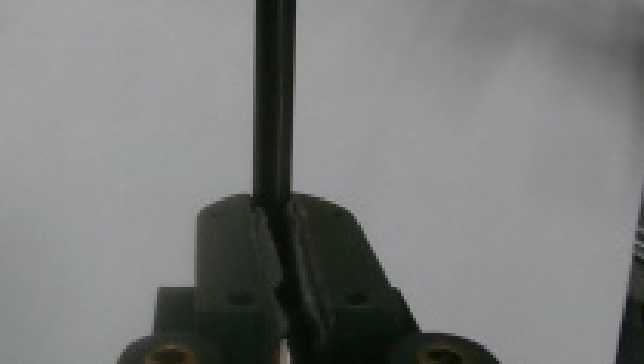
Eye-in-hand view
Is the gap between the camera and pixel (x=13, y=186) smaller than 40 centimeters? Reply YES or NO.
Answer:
YES
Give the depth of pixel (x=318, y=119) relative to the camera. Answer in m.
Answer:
~0.301 meters
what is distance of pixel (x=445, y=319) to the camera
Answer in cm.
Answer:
~25.0 centimeters
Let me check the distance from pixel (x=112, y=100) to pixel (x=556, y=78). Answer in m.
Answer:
~0.239 meters
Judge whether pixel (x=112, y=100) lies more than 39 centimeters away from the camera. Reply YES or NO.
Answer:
NO
